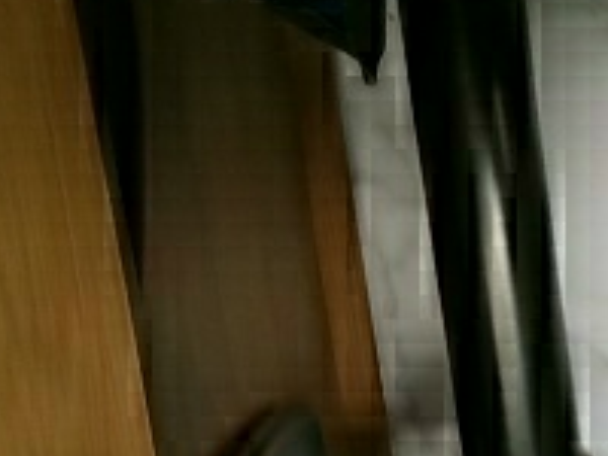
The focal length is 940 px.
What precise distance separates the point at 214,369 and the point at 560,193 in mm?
110

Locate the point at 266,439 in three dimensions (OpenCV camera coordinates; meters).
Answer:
(-0.007, 0.038, 0.170)

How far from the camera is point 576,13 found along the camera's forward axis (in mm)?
225

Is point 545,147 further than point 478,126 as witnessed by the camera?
Yes

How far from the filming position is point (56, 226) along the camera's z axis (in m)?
0.128

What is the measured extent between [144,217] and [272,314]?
5.5cm

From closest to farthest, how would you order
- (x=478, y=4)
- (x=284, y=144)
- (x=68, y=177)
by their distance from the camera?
(x=68, y=177)
(x=478, y=4)
(x=284, y=144)

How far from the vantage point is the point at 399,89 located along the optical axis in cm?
24.1

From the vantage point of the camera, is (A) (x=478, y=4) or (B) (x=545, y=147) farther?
(B) (x=545, y=147)

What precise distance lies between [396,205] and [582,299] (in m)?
0.054

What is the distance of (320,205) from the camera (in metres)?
0.226

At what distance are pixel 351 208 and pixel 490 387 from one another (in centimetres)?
9.2

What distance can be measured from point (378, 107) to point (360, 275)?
0.044 meters

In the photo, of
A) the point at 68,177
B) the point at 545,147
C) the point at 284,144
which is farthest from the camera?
the point at 545,147

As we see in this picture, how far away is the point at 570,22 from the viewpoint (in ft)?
0.742

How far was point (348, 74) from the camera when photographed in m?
0.244

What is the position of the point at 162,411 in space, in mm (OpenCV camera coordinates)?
(-20, 26, 134)

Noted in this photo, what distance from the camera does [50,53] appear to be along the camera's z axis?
0.414ft

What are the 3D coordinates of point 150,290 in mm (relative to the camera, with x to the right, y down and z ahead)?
(-22, 9, 141)

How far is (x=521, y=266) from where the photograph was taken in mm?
153

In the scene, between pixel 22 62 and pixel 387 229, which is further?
pixel 387 229

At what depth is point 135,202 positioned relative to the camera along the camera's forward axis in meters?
0.136

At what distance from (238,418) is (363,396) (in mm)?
72
